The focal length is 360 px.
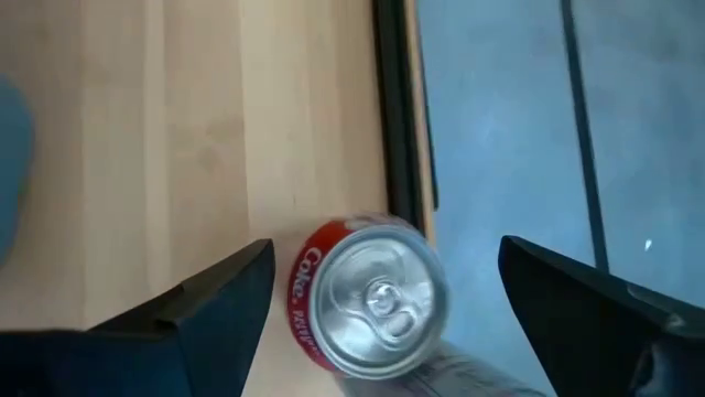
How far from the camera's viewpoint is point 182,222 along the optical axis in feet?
0.717

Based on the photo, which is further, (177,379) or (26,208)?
(26,208)

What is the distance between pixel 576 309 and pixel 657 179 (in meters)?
1.995

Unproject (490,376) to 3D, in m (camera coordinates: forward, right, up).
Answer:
(0.119, 0.046, -0.060)

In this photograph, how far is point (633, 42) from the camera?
159.6 centimetres

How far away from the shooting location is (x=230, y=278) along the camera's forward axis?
78mm

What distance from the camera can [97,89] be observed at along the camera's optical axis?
21.0 cm

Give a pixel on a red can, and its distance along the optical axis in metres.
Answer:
(369, 297), 0.123 metres

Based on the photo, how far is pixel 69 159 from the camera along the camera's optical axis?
0.667 ft

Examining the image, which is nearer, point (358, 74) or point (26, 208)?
point (26, 208)

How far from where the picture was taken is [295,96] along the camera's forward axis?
245 millimetres

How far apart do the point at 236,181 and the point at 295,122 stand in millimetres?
56

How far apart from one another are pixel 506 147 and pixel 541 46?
0.466 meters

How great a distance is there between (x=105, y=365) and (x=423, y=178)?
226 millimetres

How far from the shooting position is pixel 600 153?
1486 mm

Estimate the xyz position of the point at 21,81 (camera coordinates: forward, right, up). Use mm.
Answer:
(199, -187, 66)

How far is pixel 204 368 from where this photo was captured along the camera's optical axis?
0.227ft

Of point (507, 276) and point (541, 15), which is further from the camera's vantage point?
point (541, 15)
